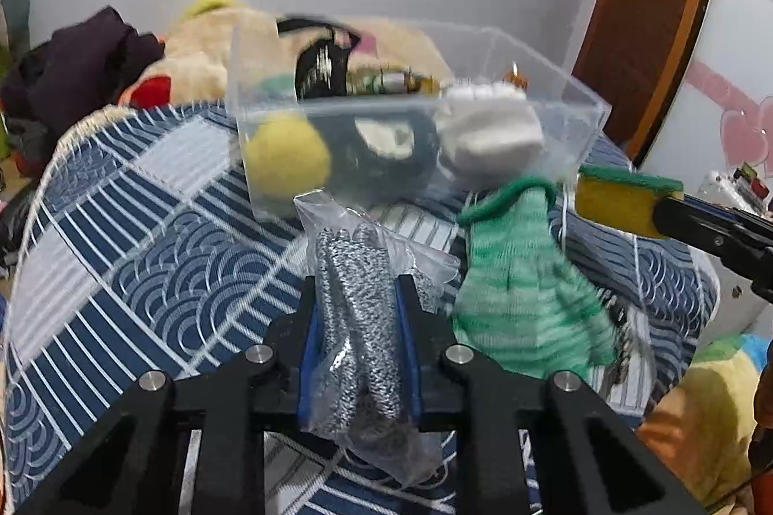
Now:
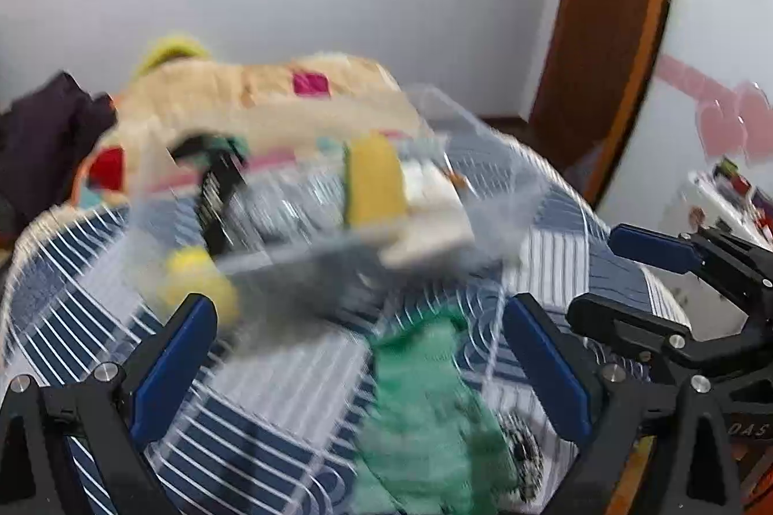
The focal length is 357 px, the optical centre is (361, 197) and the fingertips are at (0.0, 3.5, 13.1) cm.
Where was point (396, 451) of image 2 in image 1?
[504, 311]
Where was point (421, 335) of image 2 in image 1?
[519, 202]
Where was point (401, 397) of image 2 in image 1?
[504, 254]
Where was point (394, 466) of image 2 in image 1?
[501, 328]
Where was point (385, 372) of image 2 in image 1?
[481, 241]
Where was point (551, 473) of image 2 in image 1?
[640, 369]
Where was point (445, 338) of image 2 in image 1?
[542, 205]
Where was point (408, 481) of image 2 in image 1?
[515, 346]
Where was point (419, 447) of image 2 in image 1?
[528, 306]
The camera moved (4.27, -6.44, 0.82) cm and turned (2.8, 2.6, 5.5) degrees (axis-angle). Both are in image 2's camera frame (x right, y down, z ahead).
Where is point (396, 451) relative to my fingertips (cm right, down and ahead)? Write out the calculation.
Same point in image 1: (504, 311)
Lens distortion: too large to triangulate
Depth by eye ≈ 12.9 cm
Right of the camera ≈ 1.6 cm
Down from the camera ≈ 11.3 cm
From the fingertips = (right, down, depth) - fingertips = (1.6, 11.3, 12.9) - (0.0, 3.5, 13.1) = (1.6, 7.8, -0.2) cm
Would the fingertips close on that exact spot? no
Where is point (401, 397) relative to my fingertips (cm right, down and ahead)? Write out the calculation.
Same point in image 1: (504, 254)
Lens distortion: too large to triangulate
Depth by eye ≈ 14.5 cm
Right of the camera ≈ 1.8 cm
Down from the camera ≈ 9.2 cm
From the fingertips = (right, down, depth) - fingertips = (1.8, 9.2, 14.5) - (0.0, 3.5, 13.1) = (1.8, 5.7, 1.4) cm
Would the fingertips close on that exact spot? no
